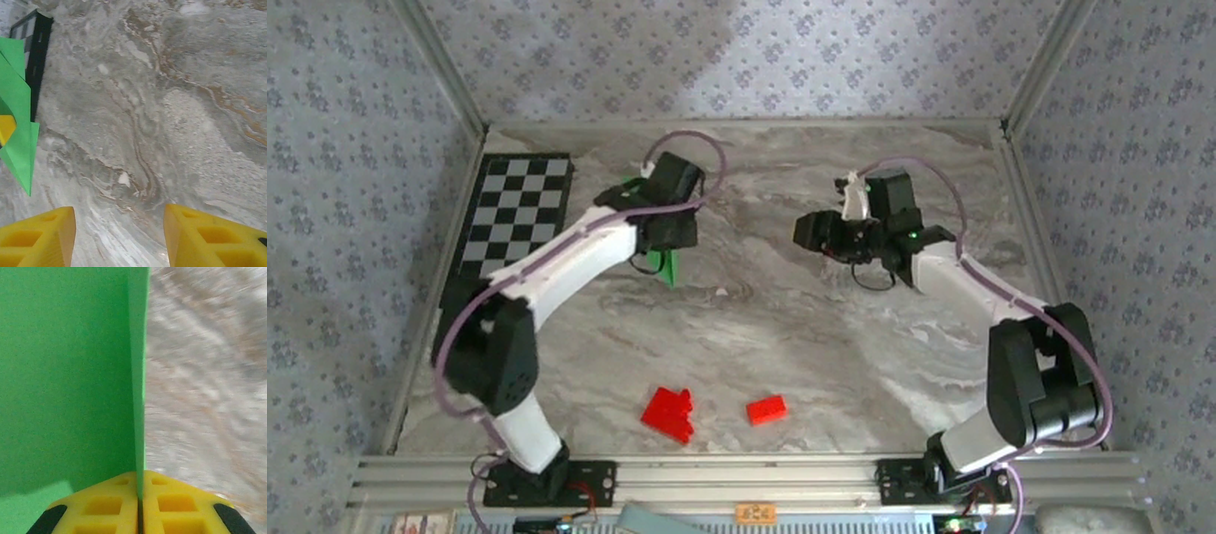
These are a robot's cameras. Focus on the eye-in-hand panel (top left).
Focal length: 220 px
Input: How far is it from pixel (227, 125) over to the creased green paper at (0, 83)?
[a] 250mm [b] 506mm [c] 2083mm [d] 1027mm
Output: a
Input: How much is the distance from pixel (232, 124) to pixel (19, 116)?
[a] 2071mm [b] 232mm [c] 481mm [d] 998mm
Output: b
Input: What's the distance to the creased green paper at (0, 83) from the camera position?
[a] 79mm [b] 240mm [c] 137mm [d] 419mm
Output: b
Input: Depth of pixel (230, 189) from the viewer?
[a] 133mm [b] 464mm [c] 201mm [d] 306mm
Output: c
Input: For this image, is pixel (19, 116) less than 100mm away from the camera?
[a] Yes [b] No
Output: b
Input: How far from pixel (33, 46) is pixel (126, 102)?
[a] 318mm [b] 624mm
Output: a
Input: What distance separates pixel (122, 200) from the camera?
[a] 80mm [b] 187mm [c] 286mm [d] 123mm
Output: c
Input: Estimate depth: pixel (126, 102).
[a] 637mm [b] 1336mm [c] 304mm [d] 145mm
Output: c
